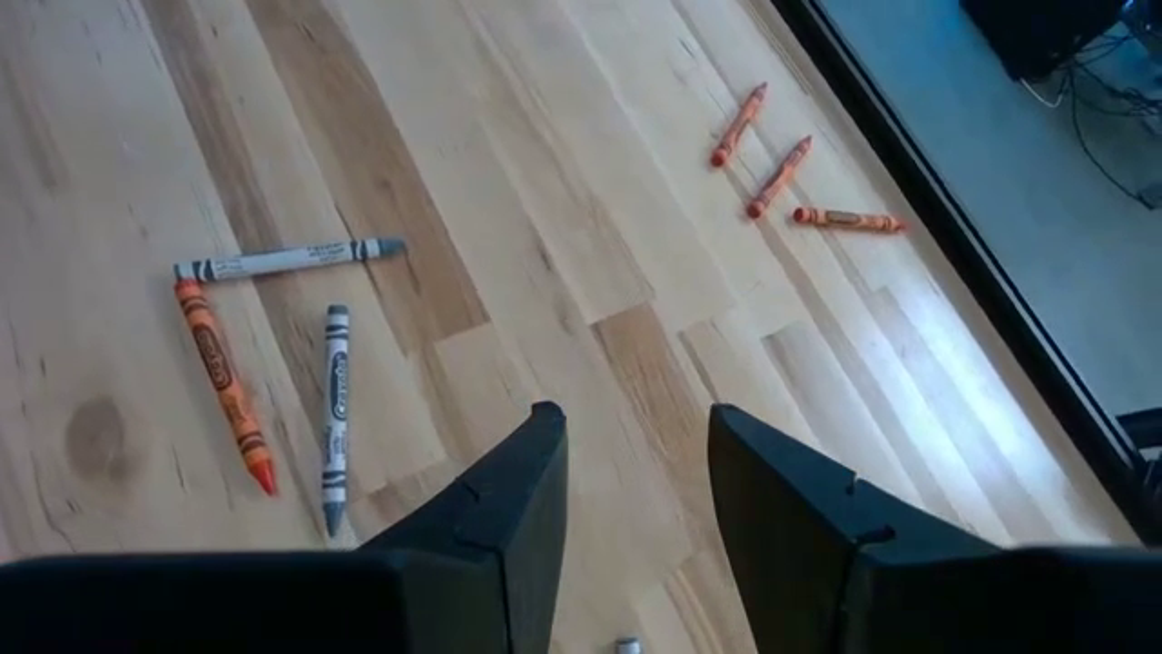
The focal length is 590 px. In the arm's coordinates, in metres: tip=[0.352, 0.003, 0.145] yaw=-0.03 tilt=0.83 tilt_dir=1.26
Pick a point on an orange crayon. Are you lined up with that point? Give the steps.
Orange crayon: at (752, 106)
Where the gripper would land if it went straight down: (508, 519)
Error right in the image ≈ 0.146 m
Error up in the image ≈ 0.270 m
Image right, in the arm's axes = (cos(yaw), sin(yaw)) = (cos(-0.03), sin(-0.03)) = (1.000, -0.030)
Image up, in the arm's axes = (-sin(yaw), cos(yaw)) = (0.030, 1.000)
Move = error right × image right + error up × image up = 0.146 × (1.000, -0.030) + 0.270 × (0.030, 1.000) = (0.154, 0.266) m
New position = tip + move = (0.352, 0.003) + (0.154, 0.266) = (0.506, 0.269) m
Distance to move = √(0.154² + 0.266²) = 0.307 m
Lined up (within 0.02 m)? 0.307 ≥ 0.02, so no
